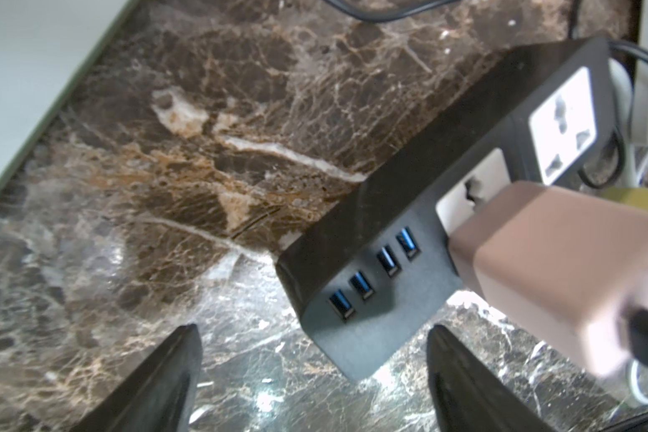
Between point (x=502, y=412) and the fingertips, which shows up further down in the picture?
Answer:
point (x=502, y=412)
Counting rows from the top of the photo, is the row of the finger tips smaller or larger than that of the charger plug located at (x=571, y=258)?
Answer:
larger
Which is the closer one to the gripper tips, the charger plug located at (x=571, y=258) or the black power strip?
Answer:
the black power strip
